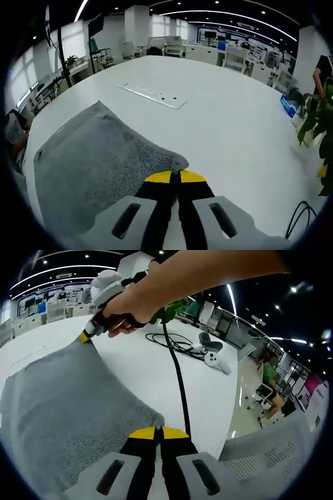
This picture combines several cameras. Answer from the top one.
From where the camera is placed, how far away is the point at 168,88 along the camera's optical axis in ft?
1.215

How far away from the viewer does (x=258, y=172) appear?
0.147 metres

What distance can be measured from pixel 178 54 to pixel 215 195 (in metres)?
2.802

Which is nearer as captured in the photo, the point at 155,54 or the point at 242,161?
the point at 242,161

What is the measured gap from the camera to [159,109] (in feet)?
0.917

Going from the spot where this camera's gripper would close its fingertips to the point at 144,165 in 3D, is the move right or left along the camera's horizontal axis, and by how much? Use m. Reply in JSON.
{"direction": "left", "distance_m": 0.049}

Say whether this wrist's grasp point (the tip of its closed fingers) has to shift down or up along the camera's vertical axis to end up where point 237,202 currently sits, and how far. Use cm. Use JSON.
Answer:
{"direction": "down", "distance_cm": 7.1}

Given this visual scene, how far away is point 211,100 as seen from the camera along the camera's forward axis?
315 mm

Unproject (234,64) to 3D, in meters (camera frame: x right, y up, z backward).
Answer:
(1.271, 1.176, -1.764)

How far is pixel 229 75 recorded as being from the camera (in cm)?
53.4

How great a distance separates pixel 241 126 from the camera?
0.779 ft

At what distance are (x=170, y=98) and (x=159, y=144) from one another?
0.164 meters

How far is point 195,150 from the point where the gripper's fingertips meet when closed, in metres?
0.072

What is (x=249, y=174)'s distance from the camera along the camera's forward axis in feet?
0.485

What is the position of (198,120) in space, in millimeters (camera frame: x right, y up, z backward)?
(60, 3, -251)

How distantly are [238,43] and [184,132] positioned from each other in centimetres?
613.8

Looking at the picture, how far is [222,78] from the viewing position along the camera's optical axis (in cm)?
47.8

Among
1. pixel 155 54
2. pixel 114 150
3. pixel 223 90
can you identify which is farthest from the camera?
pixel 155 54

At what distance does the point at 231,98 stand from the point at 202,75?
21.5 cm

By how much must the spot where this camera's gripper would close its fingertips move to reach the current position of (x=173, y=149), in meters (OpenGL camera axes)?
(-0.010, 0.006, -0.066)

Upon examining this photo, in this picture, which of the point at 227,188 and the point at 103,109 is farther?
the point at 103,109

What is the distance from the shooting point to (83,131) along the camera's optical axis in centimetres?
19.3

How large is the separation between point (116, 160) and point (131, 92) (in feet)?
0.874

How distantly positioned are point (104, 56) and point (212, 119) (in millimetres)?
2457

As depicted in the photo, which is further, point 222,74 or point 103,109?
point 222,74

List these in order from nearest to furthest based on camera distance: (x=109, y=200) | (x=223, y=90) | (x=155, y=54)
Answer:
1. (x=109, y=200)
2. (x=223, y=90)
3. (x=155, y=54)

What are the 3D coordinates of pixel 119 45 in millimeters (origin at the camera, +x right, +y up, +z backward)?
(-2312, 3323, -3531)
